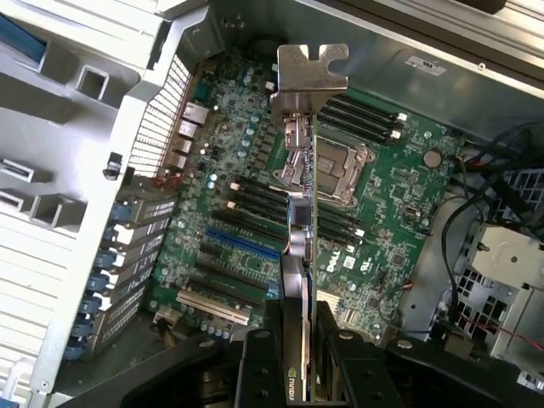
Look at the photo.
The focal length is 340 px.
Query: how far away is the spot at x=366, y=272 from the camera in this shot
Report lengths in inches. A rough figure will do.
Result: It's about 15in away.
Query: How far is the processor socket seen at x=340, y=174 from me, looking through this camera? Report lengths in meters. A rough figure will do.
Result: About 0.38m.
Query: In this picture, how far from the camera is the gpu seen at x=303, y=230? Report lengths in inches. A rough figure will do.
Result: The depth is 7in.
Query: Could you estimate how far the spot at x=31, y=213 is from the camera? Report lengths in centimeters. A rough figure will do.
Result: 36cm, roughly.
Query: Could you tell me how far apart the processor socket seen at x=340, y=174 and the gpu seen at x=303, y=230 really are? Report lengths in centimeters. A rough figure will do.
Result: roughly 23cm
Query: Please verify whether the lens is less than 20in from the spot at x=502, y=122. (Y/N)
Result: Y.
